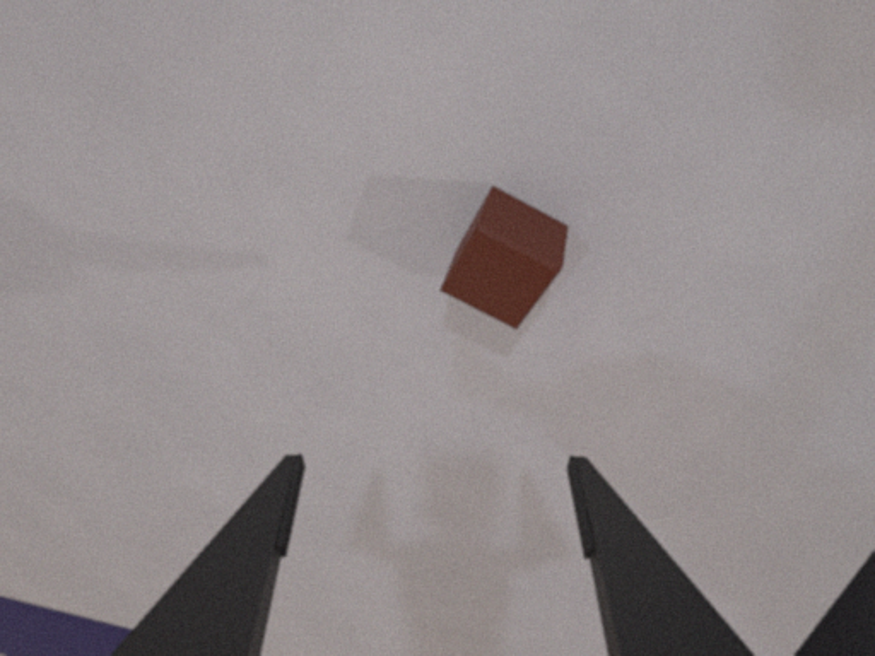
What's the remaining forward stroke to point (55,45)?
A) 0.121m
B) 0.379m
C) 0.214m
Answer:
A
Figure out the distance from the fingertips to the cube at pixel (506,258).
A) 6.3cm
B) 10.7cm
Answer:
A
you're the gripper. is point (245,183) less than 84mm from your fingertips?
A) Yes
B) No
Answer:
B
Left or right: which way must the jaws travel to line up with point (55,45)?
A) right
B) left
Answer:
B
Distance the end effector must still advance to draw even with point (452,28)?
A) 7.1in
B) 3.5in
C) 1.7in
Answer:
B
